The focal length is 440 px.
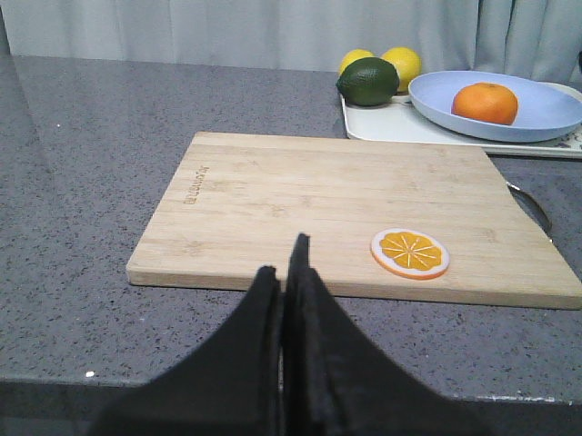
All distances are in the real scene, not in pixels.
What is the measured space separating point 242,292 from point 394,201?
0.168m

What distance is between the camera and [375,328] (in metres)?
0.301

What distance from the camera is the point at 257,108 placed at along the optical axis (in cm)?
63.7

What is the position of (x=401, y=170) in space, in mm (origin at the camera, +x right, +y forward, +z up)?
(113, 459, 28)

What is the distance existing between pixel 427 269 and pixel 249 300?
0.818ft

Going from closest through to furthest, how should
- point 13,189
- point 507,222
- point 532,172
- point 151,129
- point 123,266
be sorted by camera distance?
point 123,266, point 507,222, point 13,189, point 532,172, point 151,129

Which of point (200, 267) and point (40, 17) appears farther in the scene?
point (40, 17)

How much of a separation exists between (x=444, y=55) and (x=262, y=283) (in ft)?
2.592

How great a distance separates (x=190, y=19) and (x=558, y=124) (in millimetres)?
586

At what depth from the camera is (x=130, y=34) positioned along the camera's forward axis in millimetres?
776

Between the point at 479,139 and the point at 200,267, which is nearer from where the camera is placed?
the point at 200,267

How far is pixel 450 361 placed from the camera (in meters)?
0.281

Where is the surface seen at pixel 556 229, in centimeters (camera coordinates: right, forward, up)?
(24.1, 40.9, -2.9)

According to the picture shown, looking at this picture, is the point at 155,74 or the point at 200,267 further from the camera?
the point at 155,74

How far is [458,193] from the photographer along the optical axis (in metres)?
0.423

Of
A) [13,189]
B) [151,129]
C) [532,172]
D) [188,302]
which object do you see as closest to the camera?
[188,302]

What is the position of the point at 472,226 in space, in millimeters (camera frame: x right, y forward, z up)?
(153, 379, -24)

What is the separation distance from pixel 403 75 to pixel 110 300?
0.531 meters

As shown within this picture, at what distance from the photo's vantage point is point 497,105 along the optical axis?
1.747 ft

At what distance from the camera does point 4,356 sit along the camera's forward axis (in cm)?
27.1

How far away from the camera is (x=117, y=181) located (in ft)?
1.482

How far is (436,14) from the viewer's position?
758mm

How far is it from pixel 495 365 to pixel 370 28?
62.4 centimetres
